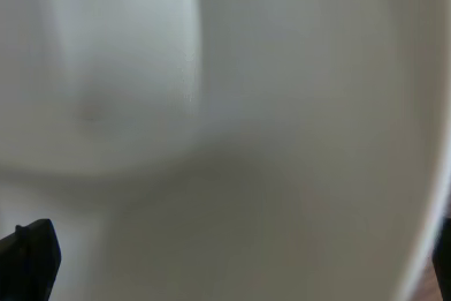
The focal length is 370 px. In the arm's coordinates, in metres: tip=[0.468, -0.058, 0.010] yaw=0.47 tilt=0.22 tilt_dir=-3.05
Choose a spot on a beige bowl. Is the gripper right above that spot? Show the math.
Beige bowl: pixel (252, 129)
Spot straight below the gripper: (248, 203)
Gap right in the image ≈ 0.001 m
Gap up in the image ≈ 0.023 m
Image right, in the arm's axes = (cos(yaw), sin(yaw)) = (cos(0.47), sin(0.47)) = (0.892, 0.453)
Image up, in the arm's axes = (-sin(yaw), cos(yaw)) = (-0.453, 0.892)
Move = gap right * image right + gap up * image up = 0.001 * (0.892, 0.453) + 0.023 * (-0.453, 0.892) = (-0.010, 0.021) m
Goal = tip + move = (0.468, -0.058) + (-0.010, 0.021) = (0.458, -0.037) m
Distance to move = sqrt((-0.010)^2 + 0.021^2) = 0.023 m
Lined up (within 0.02 m)? 0.023 >= 0.02, so no
